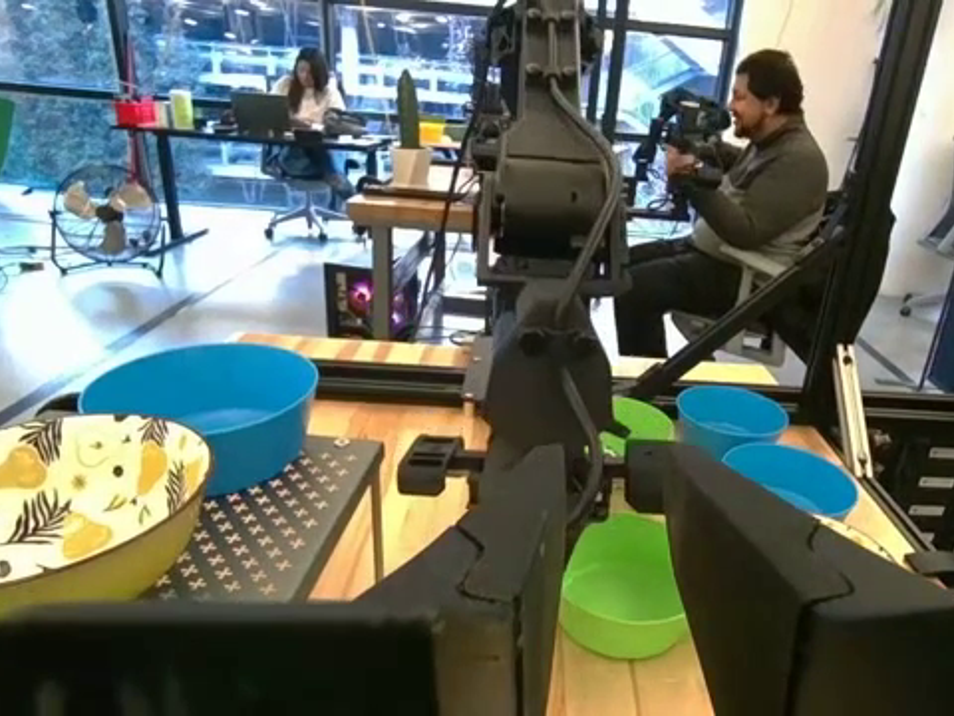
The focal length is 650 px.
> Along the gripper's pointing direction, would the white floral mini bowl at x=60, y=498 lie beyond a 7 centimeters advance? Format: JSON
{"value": true}
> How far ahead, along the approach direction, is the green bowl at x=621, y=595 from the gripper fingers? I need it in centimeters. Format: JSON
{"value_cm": 30.4}
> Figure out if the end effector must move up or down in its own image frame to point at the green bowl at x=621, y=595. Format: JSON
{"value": "down"}
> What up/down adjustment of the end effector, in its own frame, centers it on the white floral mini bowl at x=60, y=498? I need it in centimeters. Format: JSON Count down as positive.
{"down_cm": 10.5}
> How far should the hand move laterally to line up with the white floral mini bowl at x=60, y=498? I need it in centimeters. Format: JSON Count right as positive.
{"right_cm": -24.5}
